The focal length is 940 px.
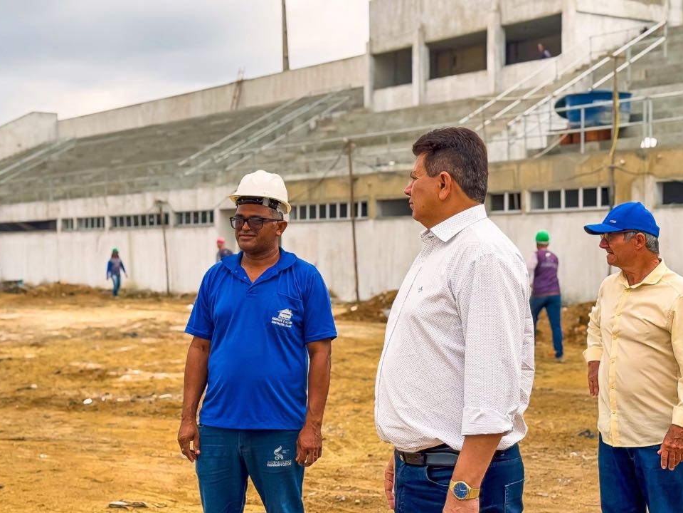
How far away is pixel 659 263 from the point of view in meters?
4.44

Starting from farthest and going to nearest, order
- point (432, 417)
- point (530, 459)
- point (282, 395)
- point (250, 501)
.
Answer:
point (530, 459) > point (250, 501) > point (282, 395) > point (432, 417)

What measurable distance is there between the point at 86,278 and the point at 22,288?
2532 millimetres

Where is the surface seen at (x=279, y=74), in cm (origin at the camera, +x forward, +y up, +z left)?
(4247, 819, 281)

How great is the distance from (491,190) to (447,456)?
59.0 feet

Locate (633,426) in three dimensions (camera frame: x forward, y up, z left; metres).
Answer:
(4.25, -0.77, -1.32)

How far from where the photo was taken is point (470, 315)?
2859mm

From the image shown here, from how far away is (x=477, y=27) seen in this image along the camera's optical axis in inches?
1182

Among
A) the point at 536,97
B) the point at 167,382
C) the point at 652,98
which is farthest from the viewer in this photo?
the point at 536,97

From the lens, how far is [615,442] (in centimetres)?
430

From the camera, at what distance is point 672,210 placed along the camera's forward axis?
1720cm

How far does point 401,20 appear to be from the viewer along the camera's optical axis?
32730 millimetres

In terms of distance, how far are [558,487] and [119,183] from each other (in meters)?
28.7

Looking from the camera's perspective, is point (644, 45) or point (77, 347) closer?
point (77, 347)

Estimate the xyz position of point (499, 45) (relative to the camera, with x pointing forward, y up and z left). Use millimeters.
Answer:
(29481, 6595, -4943)

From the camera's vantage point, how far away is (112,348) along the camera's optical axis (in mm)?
16183

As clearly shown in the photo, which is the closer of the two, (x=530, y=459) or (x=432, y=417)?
(x=432, y=417)

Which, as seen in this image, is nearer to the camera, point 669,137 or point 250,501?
point 250,501

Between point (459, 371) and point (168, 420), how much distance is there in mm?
7809

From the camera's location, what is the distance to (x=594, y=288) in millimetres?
18713

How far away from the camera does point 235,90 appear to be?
44368 millimetres

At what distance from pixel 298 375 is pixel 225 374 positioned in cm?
33

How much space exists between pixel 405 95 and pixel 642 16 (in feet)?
27.2
